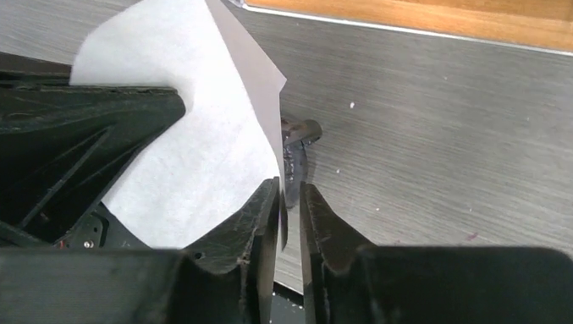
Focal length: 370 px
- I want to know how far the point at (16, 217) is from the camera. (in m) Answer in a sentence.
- Looking through the camera, the point at (16, 217) is about 0.120m away.
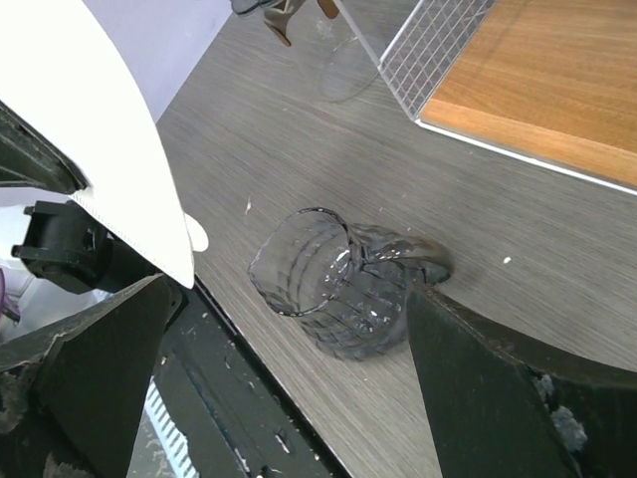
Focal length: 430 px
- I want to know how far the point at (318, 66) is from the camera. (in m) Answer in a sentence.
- Looking through the camera, the point at (318, 66) is about 0.505m away.
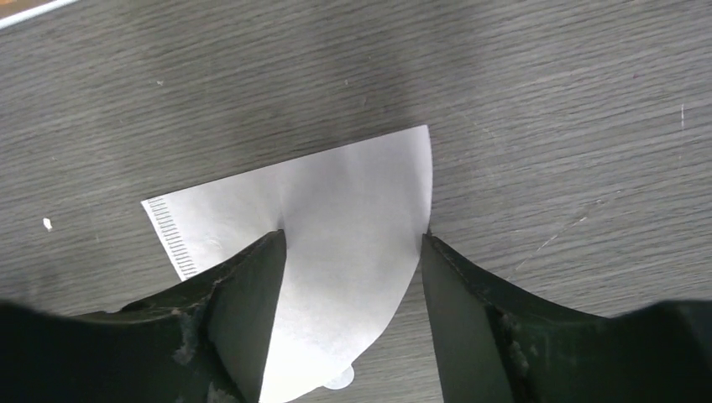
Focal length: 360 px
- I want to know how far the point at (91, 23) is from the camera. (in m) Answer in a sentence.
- Looking through the camera, the point at (91, 23) is about 0.131m away.
